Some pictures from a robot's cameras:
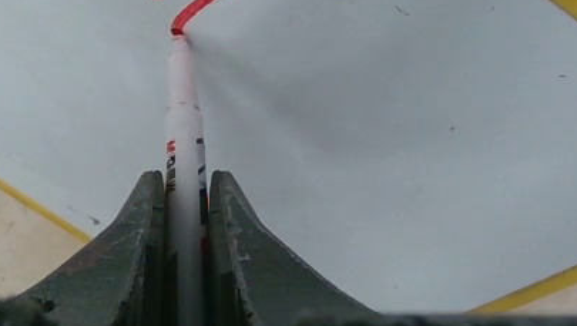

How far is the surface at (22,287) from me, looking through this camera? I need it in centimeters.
29.6 centimeters
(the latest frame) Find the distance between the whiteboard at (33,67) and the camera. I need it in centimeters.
20.7 centimeters
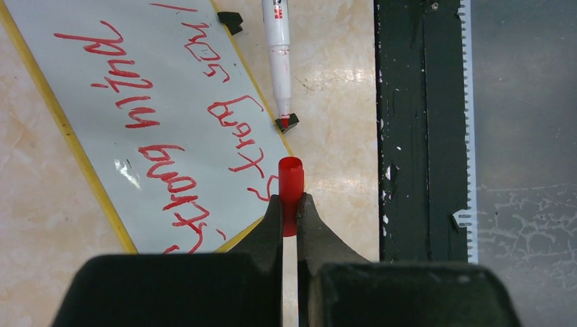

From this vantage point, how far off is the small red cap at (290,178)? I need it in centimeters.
13.1 centimeters
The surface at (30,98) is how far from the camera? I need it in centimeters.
36.4 centimeters
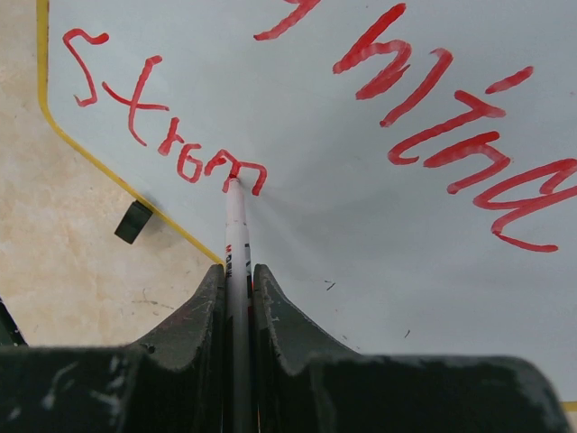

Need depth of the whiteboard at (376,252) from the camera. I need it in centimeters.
17.6 centimeters
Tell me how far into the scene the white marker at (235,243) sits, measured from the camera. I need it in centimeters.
14.8 centimeters
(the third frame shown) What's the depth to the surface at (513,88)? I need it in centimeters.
11.0 centimeters
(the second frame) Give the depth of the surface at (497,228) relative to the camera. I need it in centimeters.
39.1 centimeters
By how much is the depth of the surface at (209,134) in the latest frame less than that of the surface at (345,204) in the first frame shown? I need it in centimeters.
4.7 centimeters
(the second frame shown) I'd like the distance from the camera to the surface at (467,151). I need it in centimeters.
39.3 centimeters
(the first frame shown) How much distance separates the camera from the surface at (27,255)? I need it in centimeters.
29.5 centimeters
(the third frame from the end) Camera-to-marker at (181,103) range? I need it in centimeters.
15.6 centimeters
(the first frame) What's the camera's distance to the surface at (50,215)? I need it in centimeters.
28.2 centimeters
